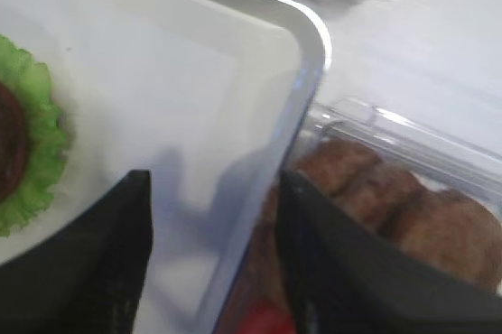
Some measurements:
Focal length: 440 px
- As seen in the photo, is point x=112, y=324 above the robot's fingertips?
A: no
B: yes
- A
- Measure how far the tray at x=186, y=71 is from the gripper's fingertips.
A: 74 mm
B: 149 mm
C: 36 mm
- B
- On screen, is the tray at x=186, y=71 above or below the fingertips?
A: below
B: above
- B
